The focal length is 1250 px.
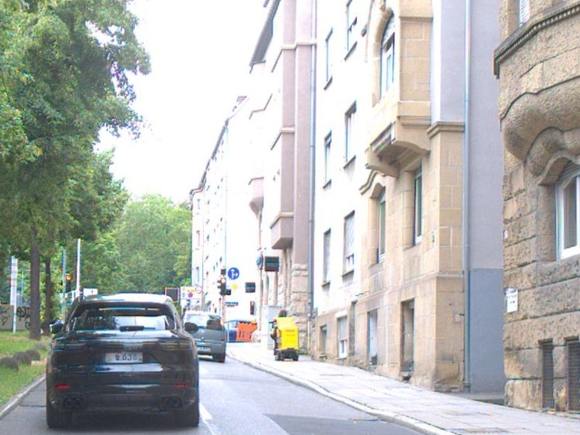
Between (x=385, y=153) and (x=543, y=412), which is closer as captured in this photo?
(x=543, y=412)

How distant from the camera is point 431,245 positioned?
27.9 m

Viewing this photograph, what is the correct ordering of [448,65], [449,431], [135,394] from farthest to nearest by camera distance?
[448,65], [449,431], [135,394]

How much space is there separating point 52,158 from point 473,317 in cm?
978

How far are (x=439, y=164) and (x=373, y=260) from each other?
24.7 ft

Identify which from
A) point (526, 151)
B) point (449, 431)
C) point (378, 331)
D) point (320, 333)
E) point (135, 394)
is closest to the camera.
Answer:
point (135, 394)

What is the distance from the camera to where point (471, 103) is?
27.3 metres

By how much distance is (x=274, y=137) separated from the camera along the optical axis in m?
53.7

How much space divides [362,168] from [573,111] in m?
18.0

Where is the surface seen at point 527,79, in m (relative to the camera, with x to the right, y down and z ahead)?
(3.53, -1.94, 19.31)

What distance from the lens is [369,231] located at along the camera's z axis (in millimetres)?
34709

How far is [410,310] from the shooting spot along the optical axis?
30.0m

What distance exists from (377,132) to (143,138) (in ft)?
20.3

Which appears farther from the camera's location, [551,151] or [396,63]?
[396,63]

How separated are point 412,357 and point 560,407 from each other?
34.8 feet

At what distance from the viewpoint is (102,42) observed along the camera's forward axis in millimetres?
23037

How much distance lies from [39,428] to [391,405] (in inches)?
309

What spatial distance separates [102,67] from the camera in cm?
2328

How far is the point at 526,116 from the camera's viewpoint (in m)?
19.6

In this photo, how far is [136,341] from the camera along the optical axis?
49.0 ft

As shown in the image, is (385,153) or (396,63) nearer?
(396,63)

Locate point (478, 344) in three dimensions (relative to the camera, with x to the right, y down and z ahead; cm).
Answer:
(394, 256, 2669)

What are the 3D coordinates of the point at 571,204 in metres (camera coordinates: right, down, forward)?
(4.41, -0.18, 20.30)
